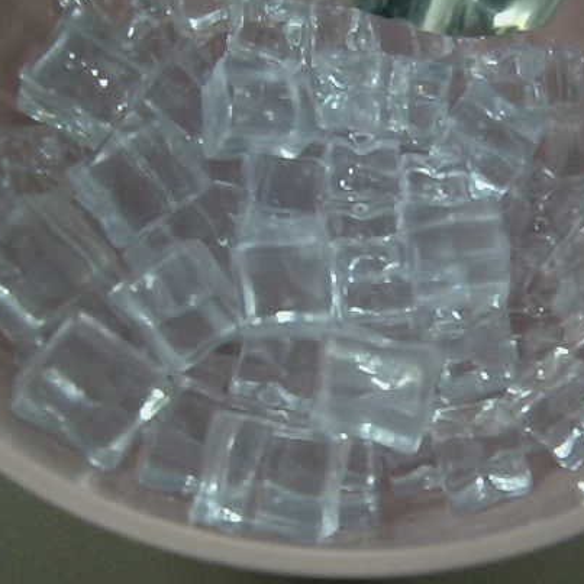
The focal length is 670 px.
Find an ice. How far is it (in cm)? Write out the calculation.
Pixel: (90, 389)
Edges: (60, 436), (123, 340)
Size in pixels = sqrt((123 - 60)^2 + (436 - 340)^2) = 115 px
Physical size: about 2.3 cm
Depth = focal length * physical size / size in pixels = 670 * 2.3 / 115 = 13.4 cm
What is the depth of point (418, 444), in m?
0.15
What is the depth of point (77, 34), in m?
0.17
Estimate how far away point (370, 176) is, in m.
0.18
